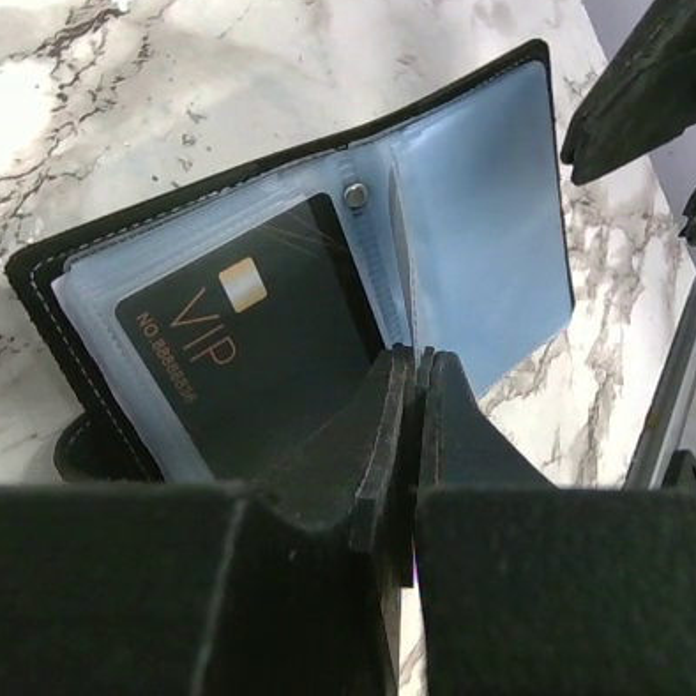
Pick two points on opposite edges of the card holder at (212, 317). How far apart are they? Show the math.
Actual size ≈ 14.7 cm
Edge pixels: (76, 391), (559, 195)
Size in pixels = √((559 - 76)² + (391 - 195)²) = 521 px
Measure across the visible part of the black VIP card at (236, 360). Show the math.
Actual size ≈ 5.3 cm
Edge pixels: (168, 399), (363, 289)
Size in pixels = √((363 - 168)² + (399 - 289)²) = 224 px
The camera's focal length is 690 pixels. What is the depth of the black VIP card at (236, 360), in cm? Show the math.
Depth = focal length × actual size / size in pixels = 690 × 5.3 / 224 = 16.3 cm
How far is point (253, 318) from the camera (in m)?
0.163
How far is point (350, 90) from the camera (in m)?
0.282
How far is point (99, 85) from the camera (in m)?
0.196
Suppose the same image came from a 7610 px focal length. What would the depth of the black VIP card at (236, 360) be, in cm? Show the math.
Depth = focal length × actual size / size in pixels = 7610 × 5.3 / 224 = 180.1 cm
